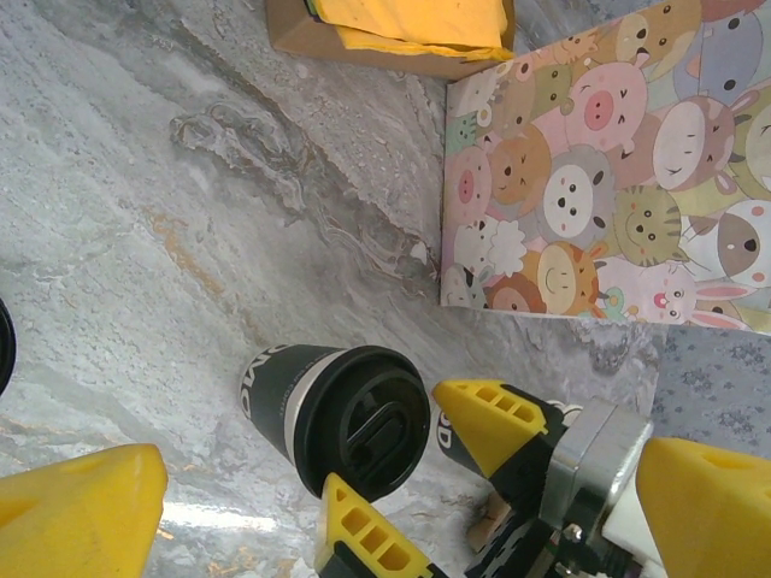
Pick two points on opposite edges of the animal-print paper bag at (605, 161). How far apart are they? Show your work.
Actual size ≈ 20.2 cm
Endpoints: (605, 25), (605, 318)
Size in the image = 318 − 25 = 293 px
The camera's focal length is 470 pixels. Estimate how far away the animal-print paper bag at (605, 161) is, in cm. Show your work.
Distance from the camera = focal length × actual size ÷ size in the image = 470 × 20.2 ÷ 293 = 32.4 cm
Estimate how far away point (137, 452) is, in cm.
8.6
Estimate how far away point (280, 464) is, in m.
0.354
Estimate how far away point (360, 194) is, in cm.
38.9
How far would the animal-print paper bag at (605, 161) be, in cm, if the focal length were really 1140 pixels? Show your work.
Distance from the camera = focal length × actual size ÷ size in the image = 1140 × 20.2 ÷ 293 = 78.6 cm
